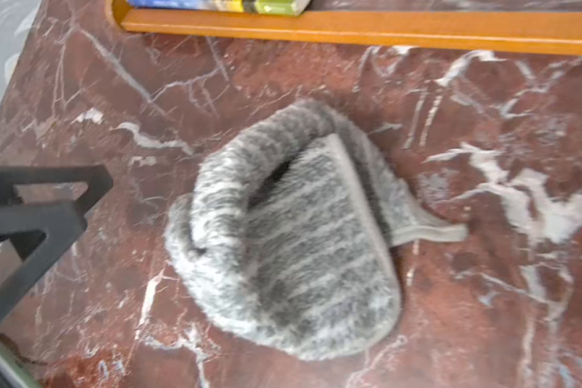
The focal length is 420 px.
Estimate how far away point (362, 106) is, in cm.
28.6
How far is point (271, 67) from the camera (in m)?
0.335
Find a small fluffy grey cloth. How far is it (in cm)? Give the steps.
Pixel: (291, 220)
Opposite edges: (210, 155), (393, 325)
Apparent span = sqrt((393 - 210)^2 + (325 - 155)^2) = 250 px
Real span ≈ 13.4 cm
Depth = focal length * real span / apparent span = 420 * 13.4 / 250 = 22.5 cm
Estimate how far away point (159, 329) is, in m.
0.327
